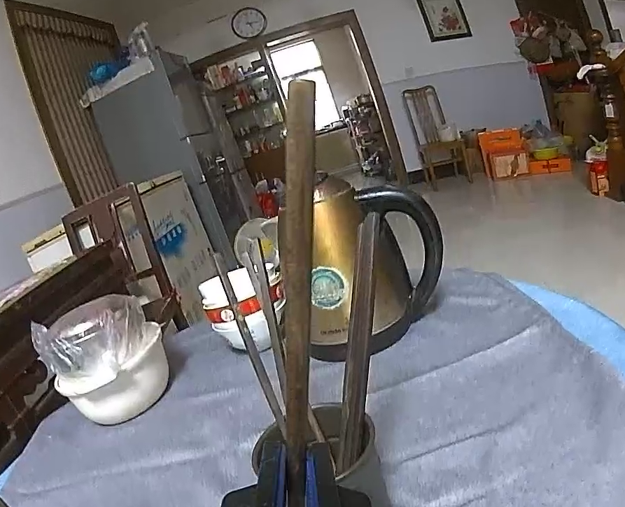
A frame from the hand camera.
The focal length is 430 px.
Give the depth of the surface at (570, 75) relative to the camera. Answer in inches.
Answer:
about 157.0 inches
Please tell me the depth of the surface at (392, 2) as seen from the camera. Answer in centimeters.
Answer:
about 399.9 centimeters
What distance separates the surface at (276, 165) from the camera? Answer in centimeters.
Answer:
about 446.8 centimeters
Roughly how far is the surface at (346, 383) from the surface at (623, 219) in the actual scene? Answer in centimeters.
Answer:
about 277.8 centimeters
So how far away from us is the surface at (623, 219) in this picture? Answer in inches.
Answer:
about 87.1 inches
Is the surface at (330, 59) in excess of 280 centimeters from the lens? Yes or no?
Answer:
yes
